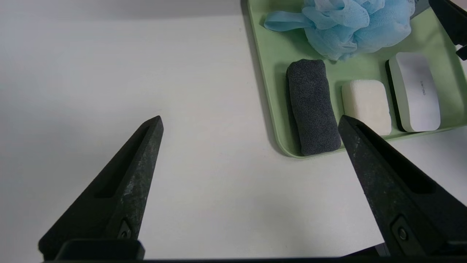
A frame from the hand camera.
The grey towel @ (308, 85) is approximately 48 mm in width.
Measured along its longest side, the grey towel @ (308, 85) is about 125 mm.
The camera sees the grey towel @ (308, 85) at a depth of 306 mm.
